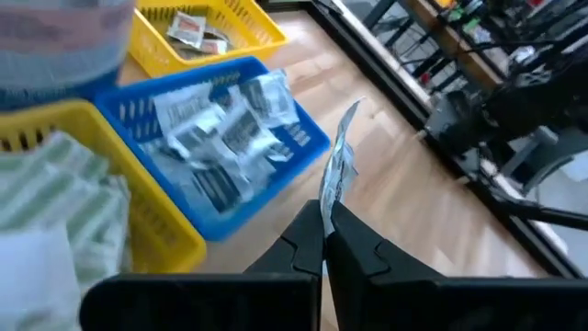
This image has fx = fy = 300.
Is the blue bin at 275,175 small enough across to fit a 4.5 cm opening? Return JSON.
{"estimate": false}

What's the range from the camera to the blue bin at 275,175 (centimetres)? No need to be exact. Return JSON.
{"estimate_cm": 24}

